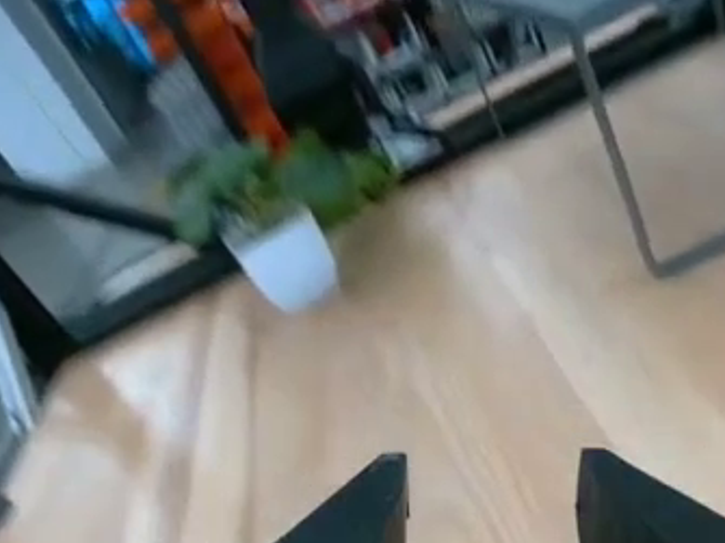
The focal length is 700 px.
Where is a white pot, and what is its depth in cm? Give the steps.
Location: (282, 262)
Opposite edges: (251, 280), (323, 237)
Size in the image = √((323 − 251)² + (280 − 237)²) = 84 px
True size ≈ 6.5 cm
Distance = focal length × true size ÷ size in the image = 700 × 6.5 ÷ 84 = 54.2 cm
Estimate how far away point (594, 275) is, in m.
0.432
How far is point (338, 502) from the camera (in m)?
0.085
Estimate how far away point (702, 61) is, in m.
0.619
